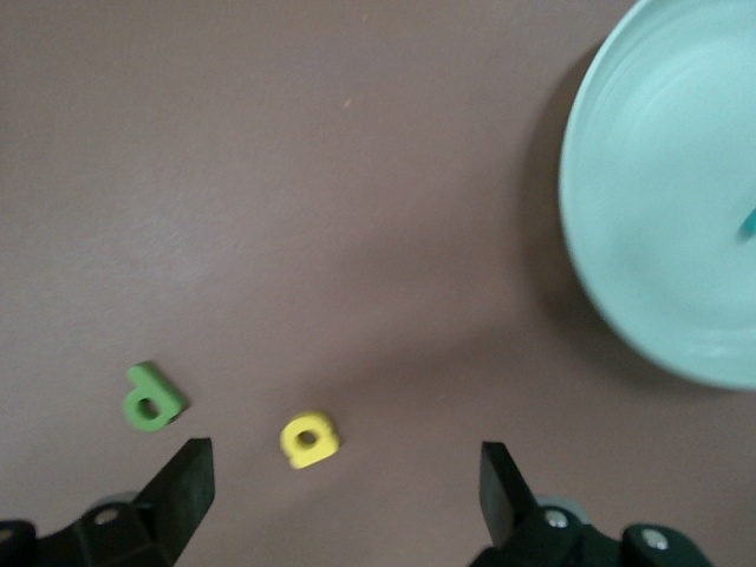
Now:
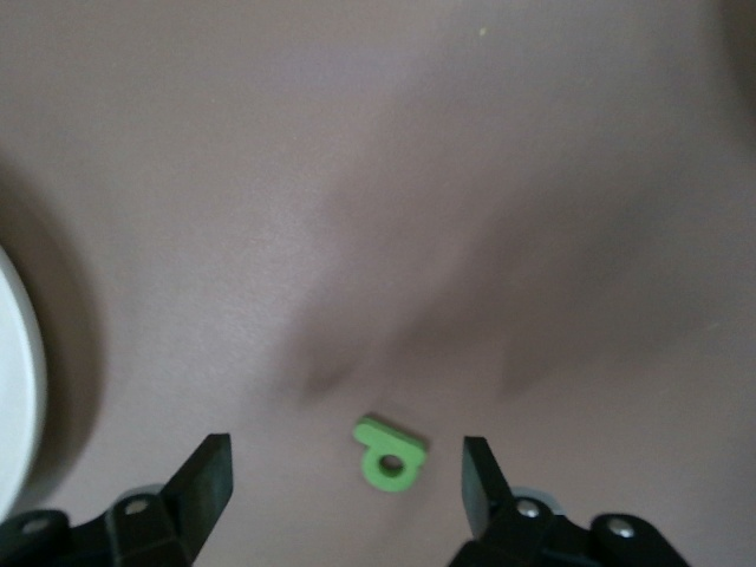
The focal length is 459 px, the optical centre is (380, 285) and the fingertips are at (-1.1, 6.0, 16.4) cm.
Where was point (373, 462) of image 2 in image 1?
[134, 401]
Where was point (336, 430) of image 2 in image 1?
[108, 365]
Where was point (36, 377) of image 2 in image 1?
out of view
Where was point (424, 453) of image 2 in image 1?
[179, 408]
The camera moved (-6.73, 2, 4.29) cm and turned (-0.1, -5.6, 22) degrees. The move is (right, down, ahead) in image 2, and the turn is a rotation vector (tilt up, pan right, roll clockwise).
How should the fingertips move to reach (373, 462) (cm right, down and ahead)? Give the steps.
Match in image 1: (134, 401)
Lens distortion: small
With the camera's turn undone = (134, 401) rotated by (0.1, 5.6, -22) degrees = (246, 468)
Parallax in x = 246 - 373 = -127 px
Pixels from centre = 246 - 380 = -134 px
Depth = (focal length · move right - pixels from centre · move ahead) / parallax = (459 · (-6.73) - (-134) · 4.29) / (-127) = (-3089.07 - (-574.86)) / (-127) = -2514.21 / (-127) = 19.8 cm
Right of the camera = (x - centre x) · depth / focal length = (373 - 380) · 19.8 / 459 = -0.3 cm
Down from the camera = (y - centre y) · depth / focal length = (462 - 285) · 19.8 / 459 = 7.6 cm
From the fingertips = (right, down, depth) - fingertips = (-0.3, 7.6, 19.8) - (-1.1, 6.0, 16.4) = (0.8, 1.6, 3.4) cm
Between the fingers? no
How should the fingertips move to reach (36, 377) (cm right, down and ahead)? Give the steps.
Match in image 1: out of view, so can't triangulate
Depth ≈ 17.6 cm
Right of the camera ≈ -13.4 cm
Down from the camera ≈ 3.6 cm
From the fingertips = (right, down, depth) - fingertips = (-13.4, 3.6, 17.6) - (-1.1, 6.0, 16.4) = (-12.3, -2.4, 1.2) cm
Between the fingers? no
